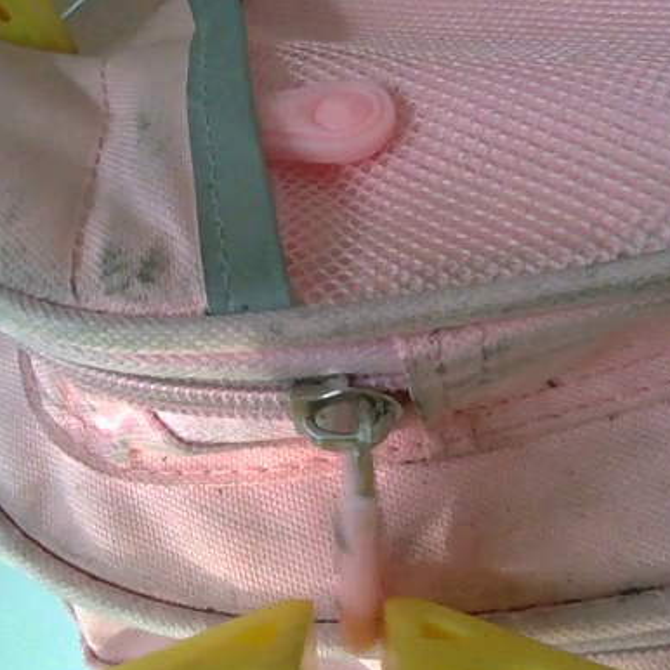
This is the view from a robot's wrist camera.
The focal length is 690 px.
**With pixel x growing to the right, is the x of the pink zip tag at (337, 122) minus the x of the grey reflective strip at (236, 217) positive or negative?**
positive

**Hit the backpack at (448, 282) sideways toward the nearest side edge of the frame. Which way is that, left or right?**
right

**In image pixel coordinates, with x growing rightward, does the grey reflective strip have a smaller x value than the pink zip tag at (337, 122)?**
yes

